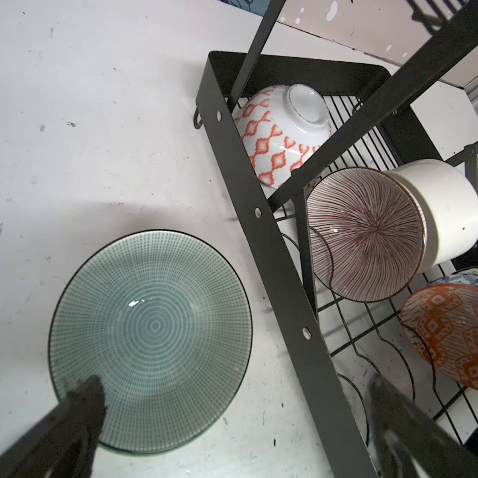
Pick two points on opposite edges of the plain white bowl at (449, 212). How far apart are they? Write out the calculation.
Actual span: about 9.2 cm
Edge pixels: (423, 160), (456, 256)
Span in the image = sqrt((456 - 423)^2 + (256 - 160)^2) = 102 px
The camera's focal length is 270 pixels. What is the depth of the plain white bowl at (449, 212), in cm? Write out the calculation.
Depth = focal length * actual span / span in the image = 270 * 9.2 / 102 = 24.4 cm
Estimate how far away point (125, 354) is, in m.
0.18
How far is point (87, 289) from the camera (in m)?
0.15
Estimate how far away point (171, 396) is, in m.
0.17
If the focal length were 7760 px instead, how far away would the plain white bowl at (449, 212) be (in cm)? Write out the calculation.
Depth = focal length * actual span / span in the image = 7760 * 9.2 / 102 = 699.9 cm
